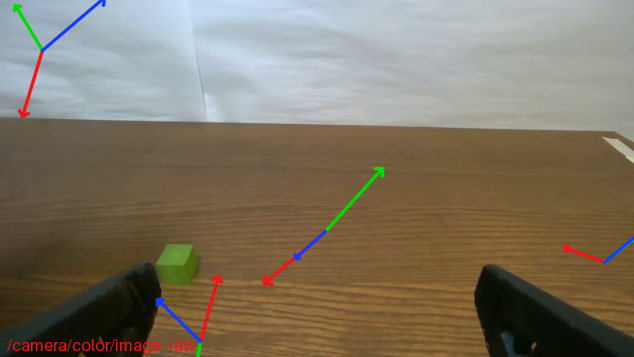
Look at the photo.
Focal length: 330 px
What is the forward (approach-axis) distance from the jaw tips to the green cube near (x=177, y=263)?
About 15.5cm.
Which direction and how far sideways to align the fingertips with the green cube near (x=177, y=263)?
Something like 13.2cm to the left.
